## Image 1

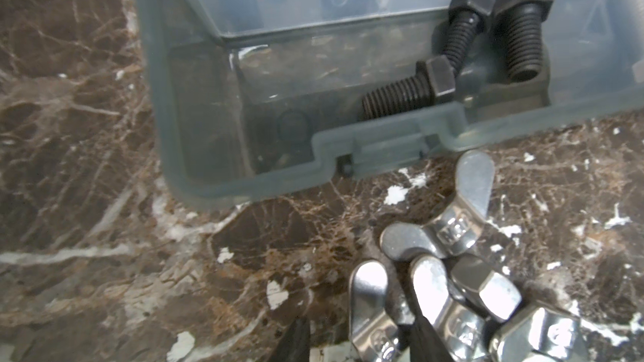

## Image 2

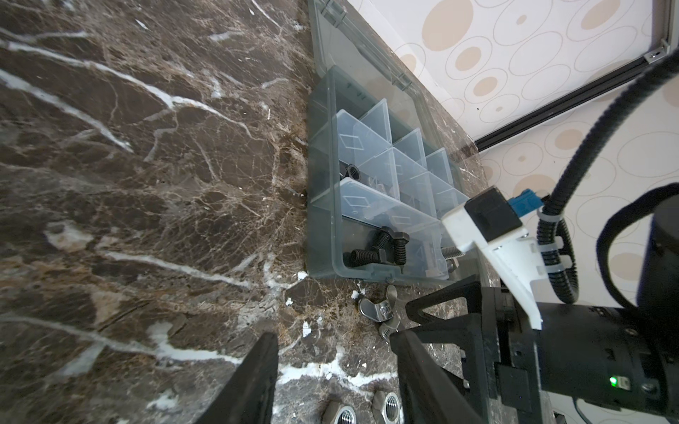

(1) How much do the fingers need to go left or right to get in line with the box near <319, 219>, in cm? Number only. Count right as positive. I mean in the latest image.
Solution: -1.2
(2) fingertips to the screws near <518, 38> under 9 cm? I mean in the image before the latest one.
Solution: no
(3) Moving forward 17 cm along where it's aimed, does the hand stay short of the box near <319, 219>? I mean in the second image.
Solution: no
